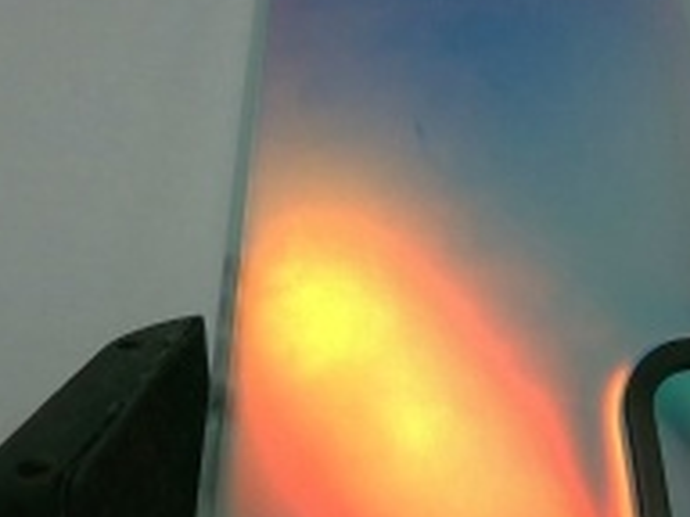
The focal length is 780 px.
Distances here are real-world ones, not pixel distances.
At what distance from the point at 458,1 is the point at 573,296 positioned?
0.066m

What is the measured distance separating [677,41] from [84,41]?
0.359 ft

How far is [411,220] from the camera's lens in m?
0.109

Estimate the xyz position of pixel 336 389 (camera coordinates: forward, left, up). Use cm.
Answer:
(9.6, 0.1, -1.6)

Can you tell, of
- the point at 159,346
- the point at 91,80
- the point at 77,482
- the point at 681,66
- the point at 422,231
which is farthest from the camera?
the point at 91,80

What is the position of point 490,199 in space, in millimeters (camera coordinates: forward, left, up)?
(110, -21, 8)

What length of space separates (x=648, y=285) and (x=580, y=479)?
0.027 metres

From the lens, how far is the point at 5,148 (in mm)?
145

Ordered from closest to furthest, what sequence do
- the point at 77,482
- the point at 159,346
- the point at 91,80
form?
the point at 77,482, the point at 159,346, the point at 91,80

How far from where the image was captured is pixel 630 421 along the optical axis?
0.087 m

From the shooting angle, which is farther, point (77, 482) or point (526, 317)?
point (526, 317)

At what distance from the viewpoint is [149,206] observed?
0.135m

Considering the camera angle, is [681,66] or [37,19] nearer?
[681,66]

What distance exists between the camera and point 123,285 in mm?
128

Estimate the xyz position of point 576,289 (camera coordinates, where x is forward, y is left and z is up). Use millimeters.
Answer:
(98, -30, -4)

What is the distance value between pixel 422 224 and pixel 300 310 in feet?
0.069

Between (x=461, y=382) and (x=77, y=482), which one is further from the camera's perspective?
(x=461, y=382)

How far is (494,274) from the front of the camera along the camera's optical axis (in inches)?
3.97

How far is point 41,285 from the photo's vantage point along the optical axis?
0.130 metres

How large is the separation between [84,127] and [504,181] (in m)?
0.077

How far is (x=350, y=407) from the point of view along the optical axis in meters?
0.095

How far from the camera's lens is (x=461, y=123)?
0.394 ft

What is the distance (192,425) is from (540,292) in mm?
45
